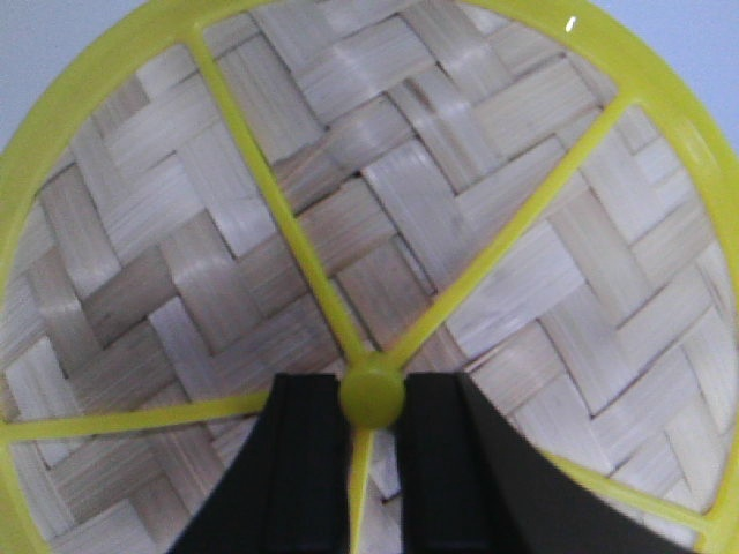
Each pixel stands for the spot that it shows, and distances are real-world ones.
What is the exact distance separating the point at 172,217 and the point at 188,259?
11 millimetres

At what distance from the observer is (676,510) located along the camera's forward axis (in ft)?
0.413

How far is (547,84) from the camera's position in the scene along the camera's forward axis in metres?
0.141

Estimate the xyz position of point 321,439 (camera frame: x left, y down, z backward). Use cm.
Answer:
(0.7, 2.9, -9.4)

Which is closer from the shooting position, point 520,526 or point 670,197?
point 520,526

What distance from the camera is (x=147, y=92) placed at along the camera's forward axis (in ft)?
0.451

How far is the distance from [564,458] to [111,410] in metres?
0.096

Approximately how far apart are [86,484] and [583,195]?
0.126m

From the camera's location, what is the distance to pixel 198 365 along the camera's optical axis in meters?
0.121

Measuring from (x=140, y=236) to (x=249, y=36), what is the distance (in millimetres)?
54

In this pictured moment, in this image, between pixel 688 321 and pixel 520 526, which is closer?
pixel 520 526

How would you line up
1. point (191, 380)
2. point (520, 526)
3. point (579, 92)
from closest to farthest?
point (520, 526)
point (191, 380)
point (579, 92)

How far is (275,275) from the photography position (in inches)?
4.89

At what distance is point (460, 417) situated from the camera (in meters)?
0.101

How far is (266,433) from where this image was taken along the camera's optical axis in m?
0.092

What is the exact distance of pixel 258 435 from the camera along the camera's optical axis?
0.302ft

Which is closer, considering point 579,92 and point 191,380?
point 191,380

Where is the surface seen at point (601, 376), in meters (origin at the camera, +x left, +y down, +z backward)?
(-0.052, 0.025, -0.127)

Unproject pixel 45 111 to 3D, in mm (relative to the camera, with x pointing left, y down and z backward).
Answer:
(76, -36, -136)

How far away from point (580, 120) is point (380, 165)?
0.051 meters

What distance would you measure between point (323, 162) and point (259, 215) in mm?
19

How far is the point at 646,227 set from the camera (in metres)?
0.136

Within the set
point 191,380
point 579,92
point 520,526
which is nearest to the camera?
point 520,526
